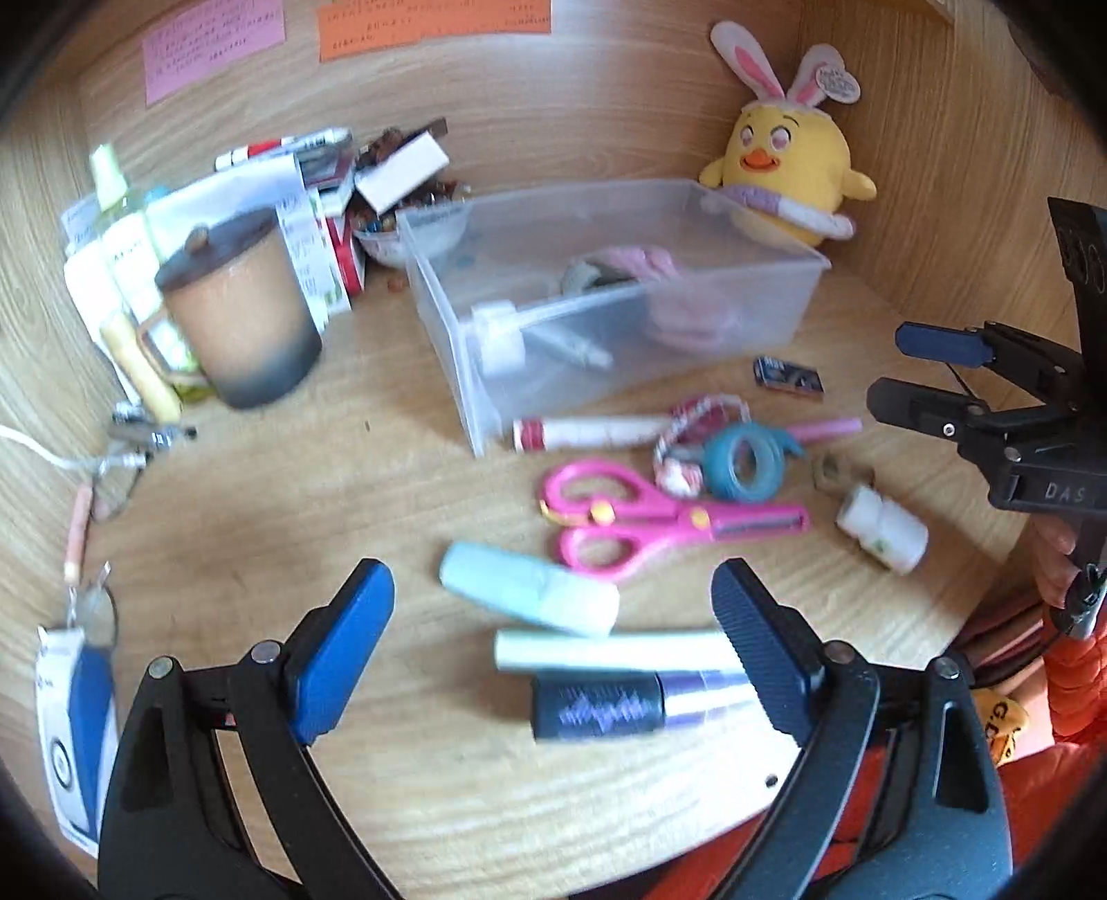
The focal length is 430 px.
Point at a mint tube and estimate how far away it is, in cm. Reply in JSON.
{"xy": [529, 599], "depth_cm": 15.7}
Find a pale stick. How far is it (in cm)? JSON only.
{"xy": [609, 651], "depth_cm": 14.3}
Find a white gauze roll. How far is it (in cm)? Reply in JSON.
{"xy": [500, 340], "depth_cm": 17.0}
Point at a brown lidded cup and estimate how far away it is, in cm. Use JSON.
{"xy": [239, 305], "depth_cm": 18.2}
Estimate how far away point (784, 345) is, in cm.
28.2
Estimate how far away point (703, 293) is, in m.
0.204
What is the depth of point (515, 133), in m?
0.331
